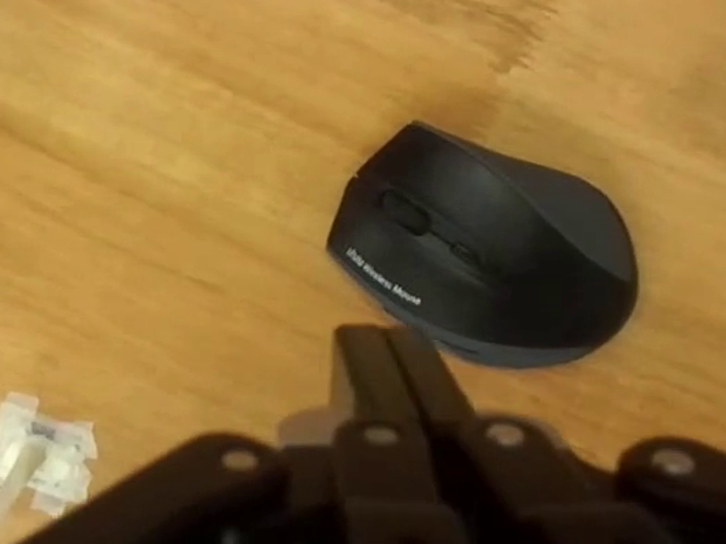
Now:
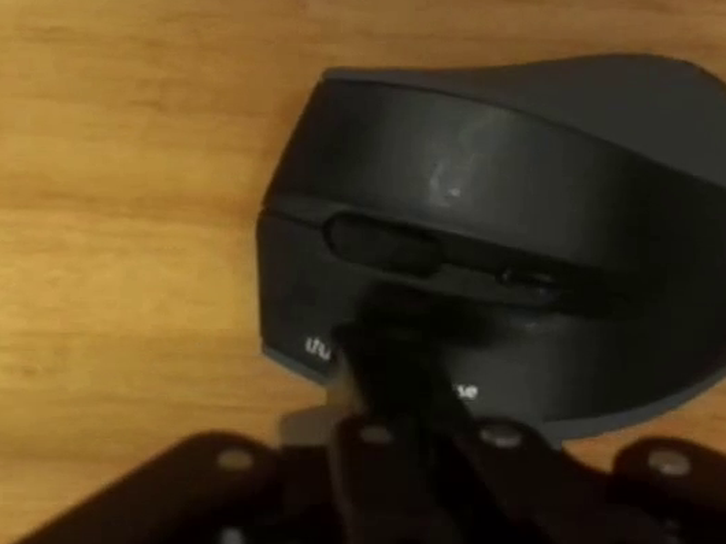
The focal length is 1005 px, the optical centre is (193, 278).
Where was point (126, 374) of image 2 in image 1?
[321, 232]
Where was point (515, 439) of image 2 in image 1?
on the gripper
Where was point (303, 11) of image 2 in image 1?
[492, 80]
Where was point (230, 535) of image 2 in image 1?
on the gripper
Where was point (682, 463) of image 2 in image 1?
on the gripper
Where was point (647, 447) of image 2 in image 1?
on the gripper
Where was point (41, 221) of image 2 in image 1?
[313, 136]
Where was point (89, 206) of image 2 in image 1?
[340, 137]
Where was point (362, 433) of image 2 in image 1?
on the gripper
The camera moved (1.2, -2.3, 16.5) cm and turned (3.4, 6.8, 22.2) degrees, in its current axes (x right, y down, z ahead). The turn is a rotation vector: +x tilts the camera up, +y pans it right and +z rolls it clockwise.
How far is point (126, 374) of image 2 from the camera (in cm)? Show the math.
Match in image 1: (321, 232)
Lens distortion: small
Corrected for the turn = (321, 232) rotated by (-3.4, -6.8, -22.2) degrees = (189, 269)
Parallax in y = 269 - 374 = -105 px
Pixels from centre = 269 - 278 = -9 px
Depth = (focal length · move down - pixels from centre · move ahead) / parallax = (1005 · (-2.3) - (-9) · 16.5) / (-105) = (-2311.5 - (-148.5)) / (-105) = -2163 / (-105) = 20.6 cm
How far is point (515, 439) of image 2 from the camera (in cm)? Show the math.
Match in image 1: it moves with the camera, so can't triangulate
Depth ≈ 12.7 cm
